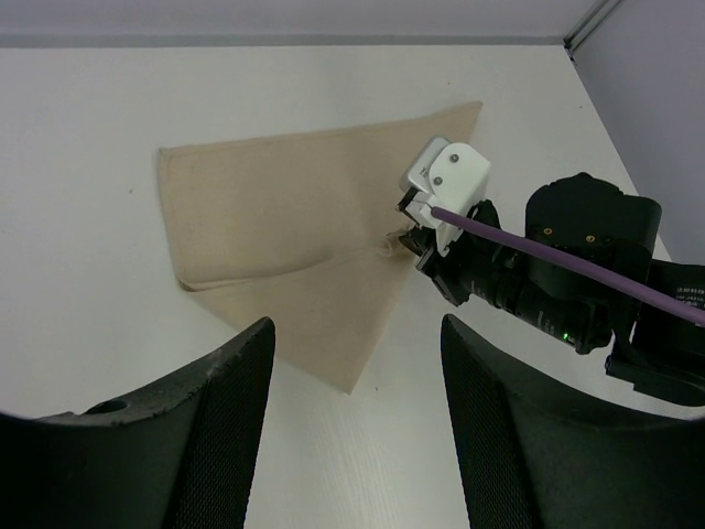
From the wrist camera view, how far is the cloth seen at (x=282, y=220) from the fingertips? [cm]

The cloth seen at (x=282, y=220) lies roughly 39.4 centimetres from the fingertips.

